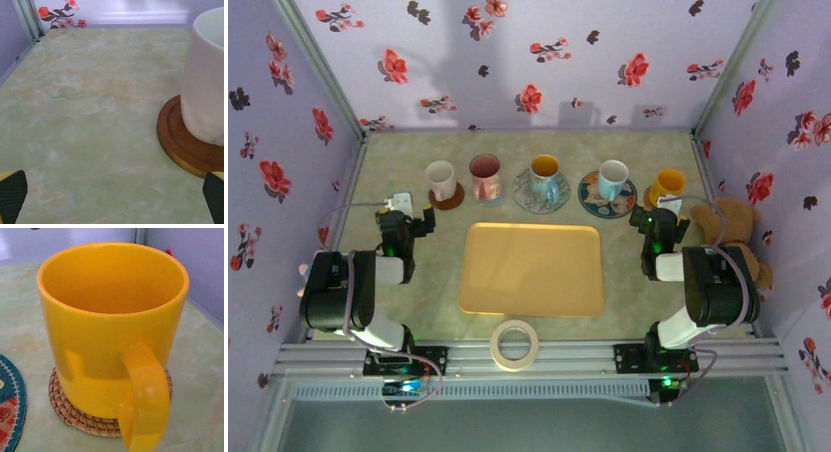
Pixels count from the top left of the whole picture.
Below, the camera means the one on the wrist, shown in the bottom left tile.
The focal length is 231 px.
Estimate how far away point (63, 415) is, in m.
0.18
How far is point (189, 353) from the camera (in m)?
0.23
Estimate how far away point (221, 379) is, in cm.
20.9
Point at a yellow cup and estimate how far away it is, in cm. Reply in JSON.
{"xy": [109, 322], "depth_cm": 9.5}
